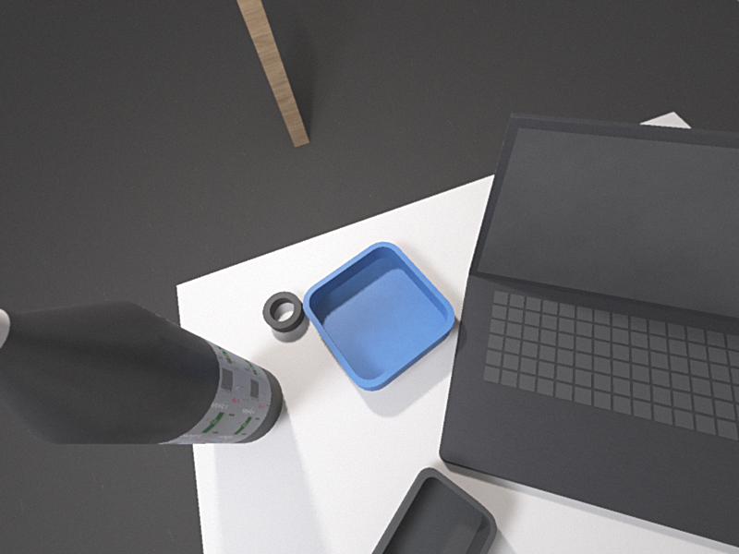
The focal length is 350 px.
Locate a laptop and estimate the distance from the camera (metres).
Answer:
(606,322), 0.409 metres

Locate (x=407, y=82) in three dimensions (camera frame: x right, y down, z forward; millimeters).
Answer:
(181, -916, 1666)

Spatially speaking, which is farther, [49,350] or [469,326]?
[469,326]

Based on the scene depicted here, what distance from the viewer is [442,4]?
189.8cm

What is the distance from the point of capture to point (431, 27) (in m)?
1.824

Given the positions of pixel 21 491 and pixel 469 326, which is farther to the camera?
pixel 21 491

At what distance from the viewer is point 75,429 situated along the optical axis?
0.633 ft

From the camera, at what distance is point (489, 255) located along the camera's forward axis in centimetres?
42.1

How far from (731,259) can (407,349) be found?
0.333 metres

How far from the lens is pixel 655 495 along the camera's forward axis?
337mm

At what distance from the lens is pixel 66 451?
1.114 meters

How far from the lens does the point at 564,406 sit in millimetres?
378

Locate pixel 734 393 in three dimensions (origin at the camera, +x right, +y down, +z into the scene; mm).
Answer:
(377, 121, 365)

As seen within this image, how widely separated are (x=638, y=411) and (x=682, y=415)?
0.040 meters

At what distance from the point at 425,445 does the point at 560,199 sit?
0.291m

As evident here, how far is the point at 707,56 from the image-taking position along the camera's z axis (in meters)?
1.529

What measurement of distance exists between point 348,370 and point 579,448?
0.821 ft

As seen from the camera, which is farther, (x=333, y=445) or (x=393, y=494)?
(x=333, y=445)

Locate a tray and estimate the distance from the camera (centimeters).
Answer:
(379,315), 45.3 centimeters
